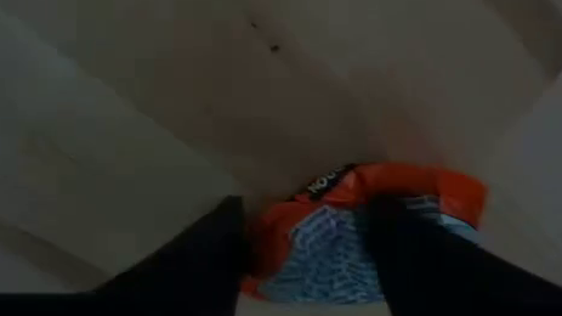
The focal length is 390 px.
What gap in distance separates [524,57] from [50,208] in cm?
13.8

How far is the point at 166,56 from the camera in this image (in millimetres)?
98

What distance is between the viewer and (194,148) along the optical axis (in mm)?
105

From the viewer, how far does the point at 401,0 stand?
0.102 metres

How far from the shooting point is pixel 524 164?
121mm

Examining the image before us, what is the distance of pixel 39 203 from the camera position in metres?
0.104

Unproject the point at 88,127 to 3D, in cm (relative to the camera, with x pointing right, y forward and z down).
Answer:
(-5.0, 10.0, -0.8)

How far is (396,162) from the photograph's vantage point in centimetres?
11.5

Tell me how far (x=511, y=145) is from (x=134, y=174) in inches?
4.31

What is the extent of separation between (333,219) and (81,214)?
0.221 feet

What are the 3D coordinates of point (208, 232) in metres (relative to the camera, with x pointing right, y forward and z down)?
(-0.015, 0.080, 0.015)

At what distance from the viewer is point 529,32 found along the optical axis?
0.357 feet

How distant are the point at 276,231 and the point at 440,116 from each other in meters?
0.057

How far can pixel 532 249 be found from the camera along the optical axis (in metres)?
0.130

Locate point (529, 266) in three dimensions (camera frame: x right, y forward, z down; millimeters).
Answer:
(82, 132, 36)

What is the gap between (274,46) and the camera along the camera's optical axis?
0.101 meters

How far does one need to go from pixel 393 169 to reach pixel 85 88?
0.081 metres

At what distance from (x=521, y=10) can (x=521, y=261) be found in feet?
0.260
